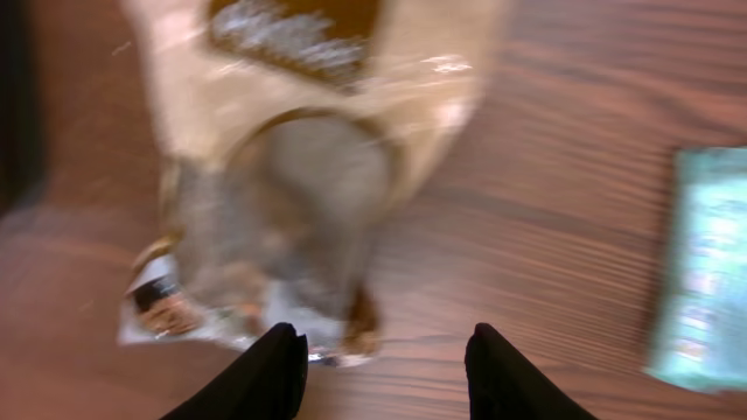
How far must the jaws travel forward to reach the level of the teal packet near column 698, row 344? About 6.9cm.
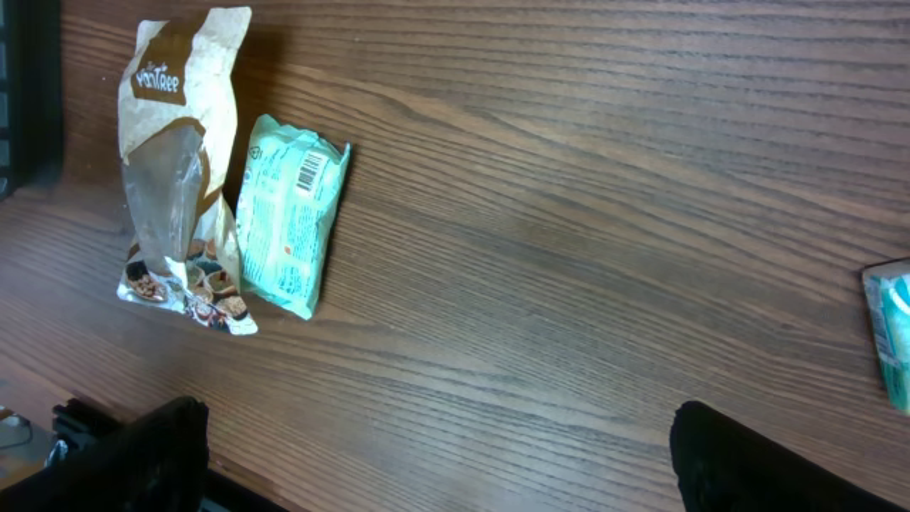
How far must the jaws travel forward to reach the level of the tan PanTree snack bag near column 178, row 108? About 23.7cm.
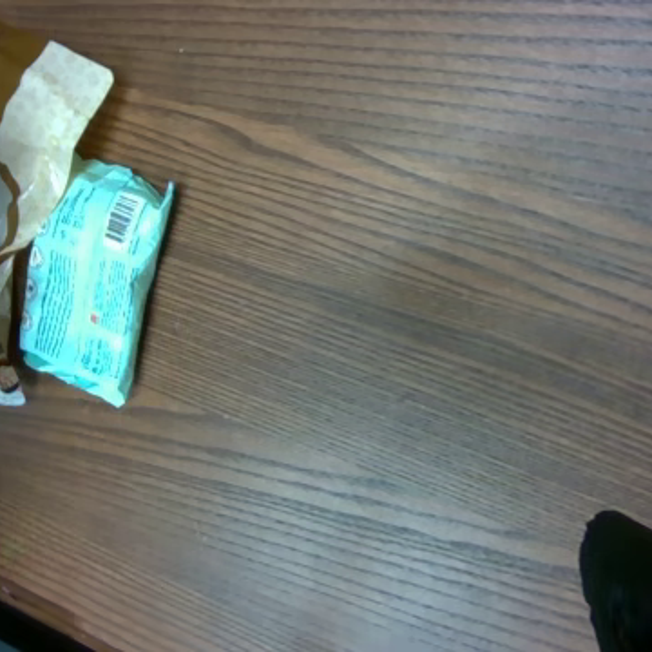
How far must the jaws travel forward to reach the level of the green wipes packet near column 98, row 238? About 22.7cm.
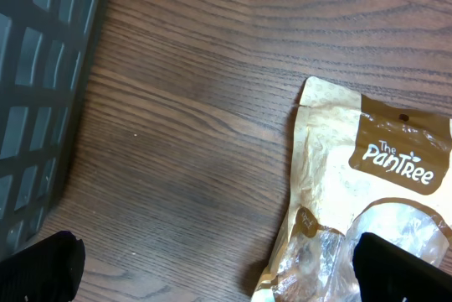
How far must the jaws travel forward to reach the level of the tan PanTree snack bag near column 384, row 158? About 10.0cm.
